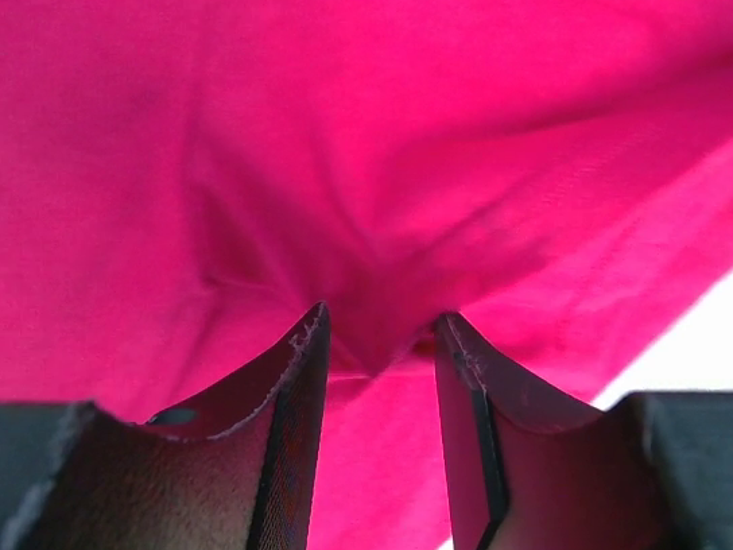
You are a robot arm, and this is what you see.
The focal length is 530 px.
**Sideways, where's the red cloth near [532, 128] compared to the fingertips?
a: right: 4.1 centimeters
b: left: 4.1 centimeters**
a

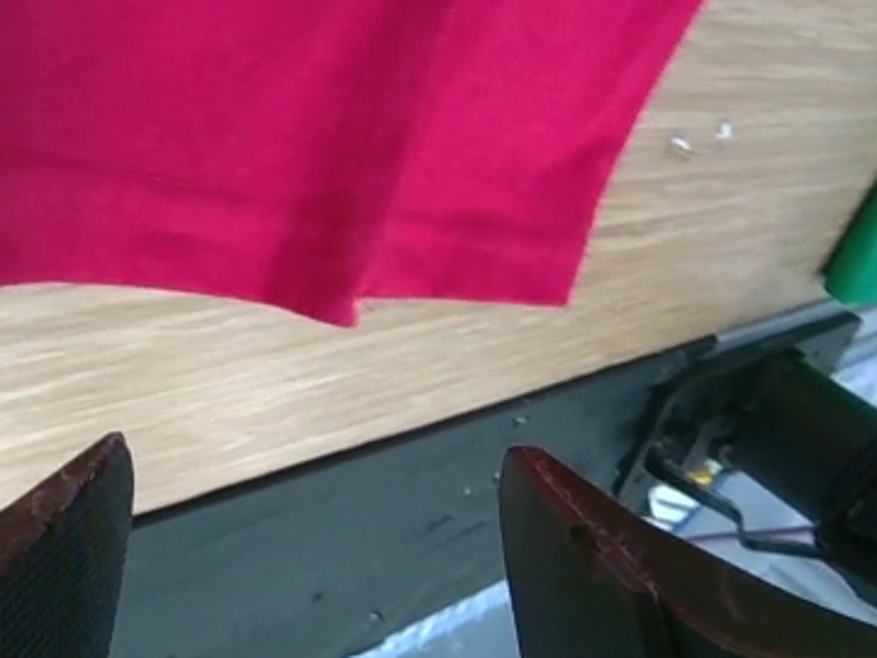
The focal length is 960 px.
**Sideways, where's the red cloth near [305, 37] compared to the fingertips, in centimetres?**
left: 0.3 centimeters

